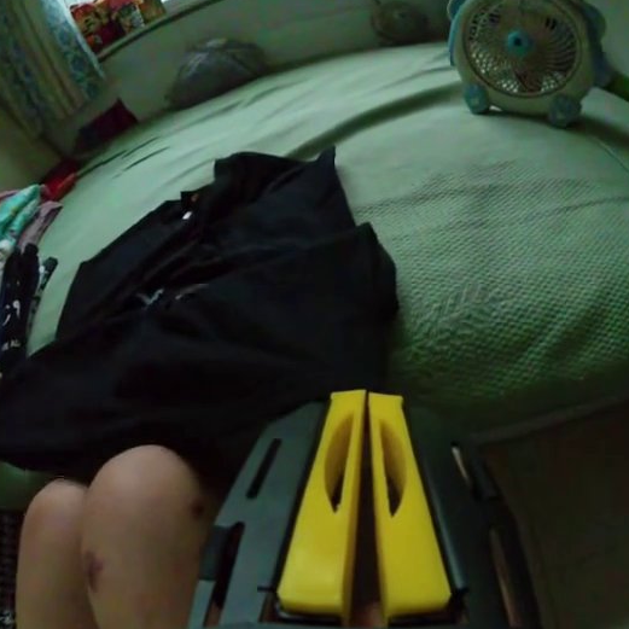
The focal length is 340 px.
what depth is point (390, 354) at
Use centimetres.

That's 35.0 centimetres.

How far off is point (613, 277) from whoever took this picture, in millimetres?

322 millimetres or so.

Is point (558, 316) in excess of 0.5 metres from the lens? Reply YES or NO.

NO

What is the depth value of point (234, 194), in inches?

23.9 inches, roughly.

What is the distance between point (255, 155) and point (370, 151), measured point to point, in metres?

About 0.210 metres, straight-line.

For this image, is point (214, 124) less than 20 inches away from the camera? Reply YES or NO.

NO

